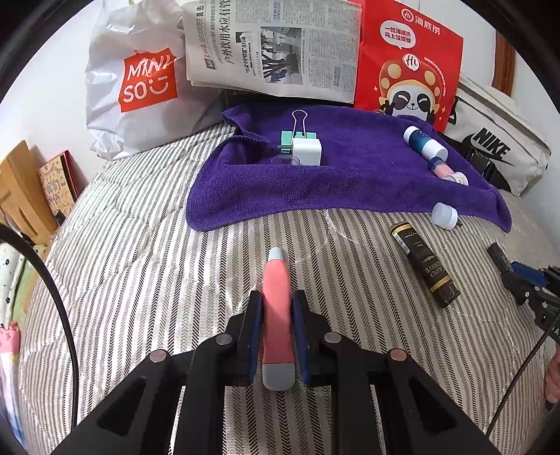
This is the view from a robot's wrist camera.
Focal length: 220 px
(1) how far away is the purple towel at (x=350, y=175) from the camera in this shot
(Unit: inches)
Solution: Depth: 6.1in.
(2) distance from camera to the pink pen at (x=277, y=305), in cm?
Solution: Somewhere near 11.3cm.
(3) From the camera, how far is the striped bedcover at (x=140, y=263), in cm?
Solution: 14.4cm, roughly.
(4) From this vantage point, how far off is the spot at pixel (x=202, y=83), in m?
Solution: Close to 0.177m.
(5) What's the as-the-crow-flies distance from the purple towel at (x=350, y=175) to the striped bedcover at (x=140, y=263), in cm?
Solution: It's about 17.9cm.
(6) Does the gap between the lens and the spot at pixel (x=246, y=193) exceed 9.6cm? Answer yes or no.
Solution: yes
